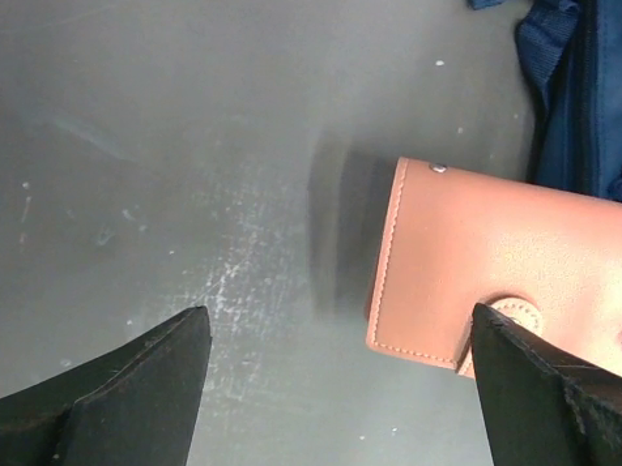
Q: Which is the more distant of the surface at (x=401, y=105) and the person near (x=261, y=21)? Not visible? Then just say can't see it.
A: can't see it
Q: Where in the image do you see the wallet, and how far from the camera (in cm)? Not visible? Then just say can't see it.
A: (x=524, y=273), 18.0 centimetres
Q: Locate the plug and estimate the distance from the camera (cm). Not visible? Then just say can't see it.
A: can't see it
